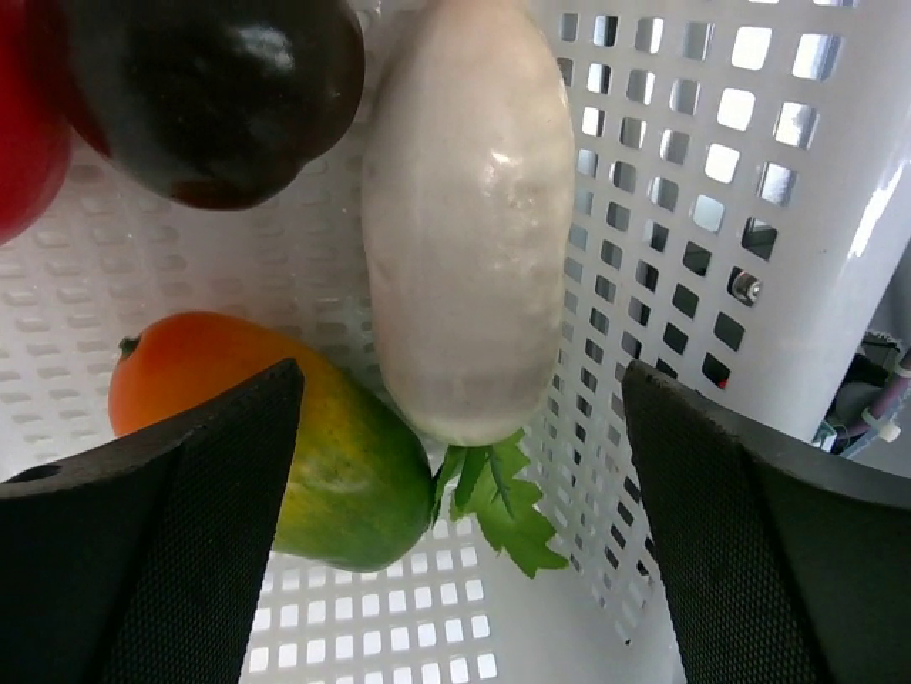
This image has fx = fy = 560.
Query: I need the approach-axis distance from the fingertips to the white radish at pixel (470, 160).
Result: 3.2 cm
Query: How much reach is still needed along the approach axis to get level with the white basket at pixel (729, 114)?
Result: 2.4 cm
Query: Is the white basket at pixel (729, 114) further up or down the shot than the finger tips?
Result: up
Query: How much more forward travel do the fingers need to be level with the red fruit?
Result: 3.3 cm
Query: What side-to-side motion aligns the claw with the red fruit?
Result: 9.4 cm to the left
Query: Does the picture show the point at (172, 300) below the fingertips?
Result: no
